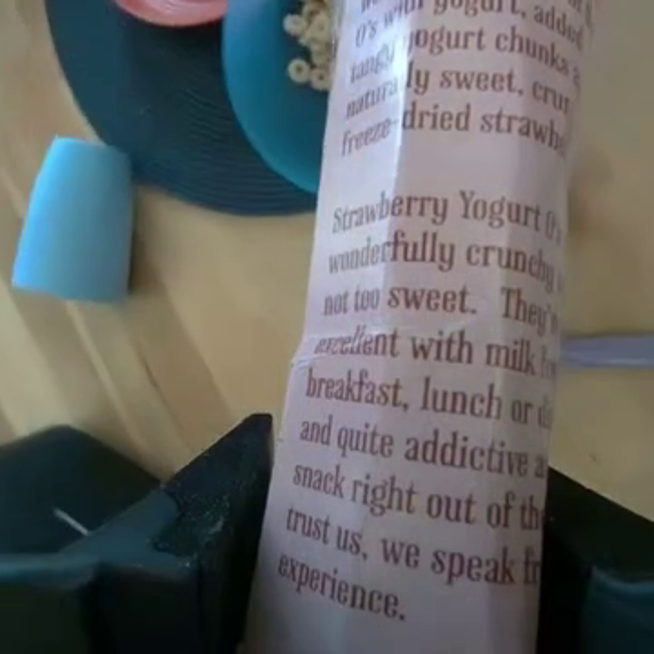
In this image, the depth of the small blue cup at pixel [75, 247] is roughly 38.4 cm.
In real life, the small blue cup at pixel [75, 247] is about 10.5 cm long.
